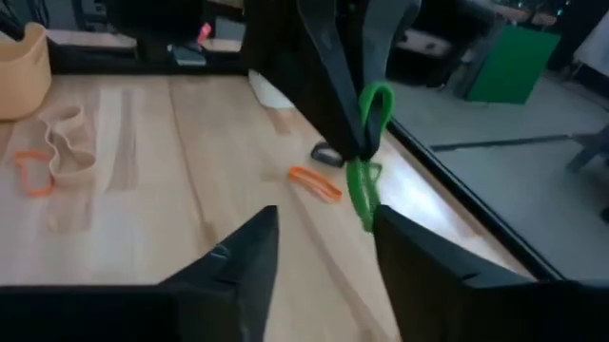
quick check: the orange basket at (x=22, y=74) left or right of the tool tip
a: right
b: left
b
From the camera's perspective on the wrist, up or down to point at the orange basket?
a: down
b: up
b
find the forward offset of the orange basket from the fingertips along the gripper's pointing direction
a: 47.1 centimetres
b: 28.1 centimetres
b
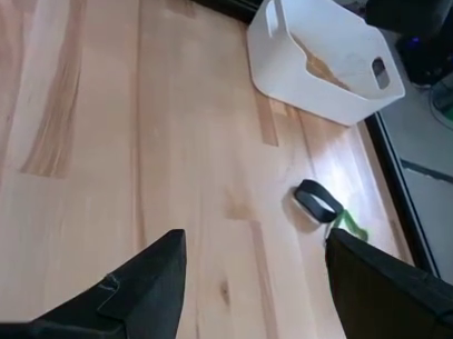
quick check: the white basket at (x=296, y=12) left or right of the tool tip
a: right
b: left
a
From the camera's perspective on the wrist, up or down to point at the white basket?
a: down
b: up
b
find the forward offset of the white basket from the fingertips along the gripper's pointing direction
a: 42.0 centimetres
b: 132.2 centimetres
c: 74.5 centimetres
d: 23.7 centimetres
a
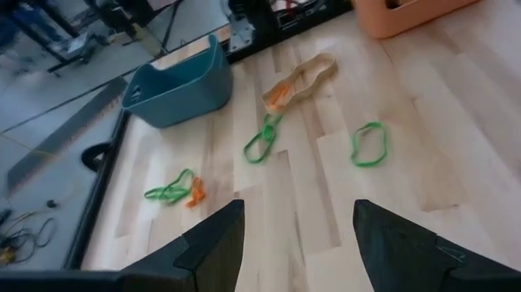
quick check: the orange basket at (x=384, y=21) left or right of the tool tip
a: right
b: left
a
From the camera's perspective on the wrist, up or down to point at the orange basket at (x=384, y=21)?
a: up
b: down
a
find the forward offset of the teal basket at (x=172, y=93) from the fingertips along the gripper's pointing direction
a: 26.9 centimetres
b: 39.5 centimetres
b
